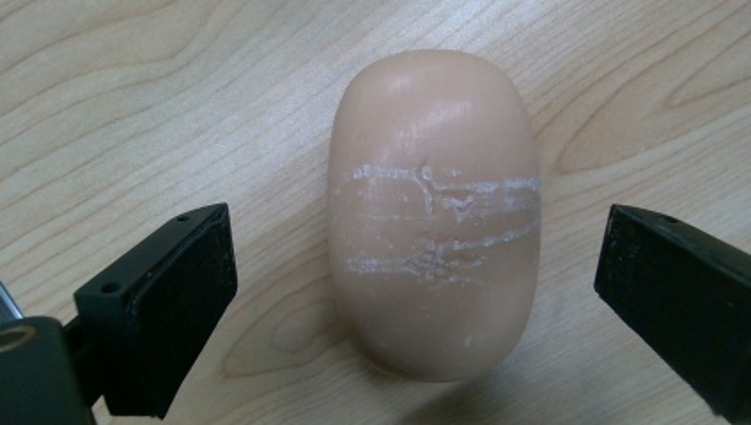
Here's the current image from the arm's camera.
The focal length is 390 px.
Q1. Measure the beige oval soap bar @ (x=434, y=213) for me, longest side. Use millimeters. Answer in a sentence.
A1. A ruler laid along the beige oval soap bar @ (x=434, y=213) would read about 90 mm.

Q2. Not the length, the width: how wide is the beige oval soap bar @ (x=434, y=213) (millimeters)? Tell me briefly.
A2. The beige oval soap bar @ (x=434, y=213) measures 56 mm across.

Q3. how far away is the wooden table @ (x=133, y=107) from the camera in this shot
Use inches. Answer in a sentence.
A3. Measured from the camera, the wooden table @ (x=133, y=107) is 4.8 in away.

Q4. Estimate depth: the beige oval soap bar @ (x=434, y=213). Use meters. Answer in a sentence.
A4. The beige oval soap bar @ (x=434, y=213) is at a depth of 0.096 m.

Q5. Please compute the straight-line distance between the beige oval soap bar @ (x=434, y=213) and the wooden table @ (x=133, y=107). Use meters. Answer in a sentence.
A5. Taking depth into account, the beige oval soap bar @ (x=434, y=213) and the wooden table @ (x=133, y=107) are 0.101 m apart.

